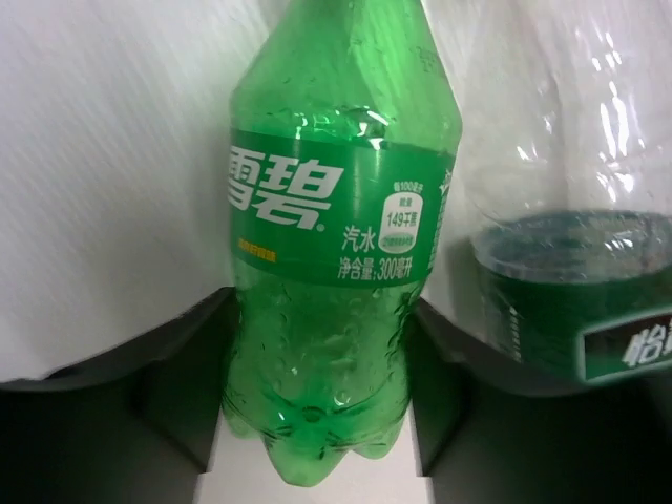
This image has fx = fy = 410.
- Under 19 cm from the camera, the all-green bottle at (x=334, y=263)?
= yes
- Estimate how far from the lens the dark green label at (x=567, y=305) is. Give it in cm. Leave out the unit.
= 11.5
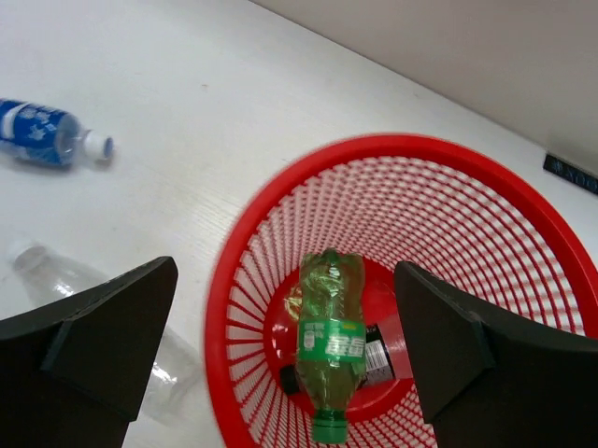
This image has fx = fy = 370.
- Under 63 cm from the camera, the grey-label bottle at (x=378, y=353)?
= yes
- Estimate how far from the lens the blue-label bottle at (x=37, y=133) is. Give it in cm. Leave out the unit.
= 38.9
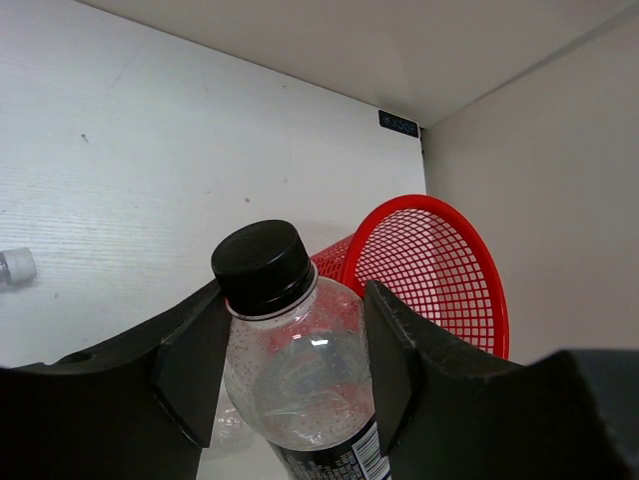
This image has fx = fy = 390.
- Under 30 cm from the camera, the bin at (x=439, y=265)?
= no
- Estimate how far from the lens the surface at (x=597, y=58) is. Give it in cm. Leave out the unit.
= 57.2
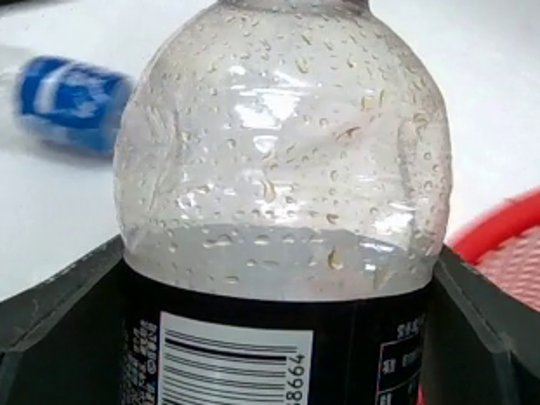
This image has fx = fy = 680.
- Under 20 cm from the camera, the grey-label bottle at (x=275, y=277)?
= yes
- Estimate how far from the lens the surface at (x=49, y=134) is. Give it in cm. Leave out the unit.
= 51.7
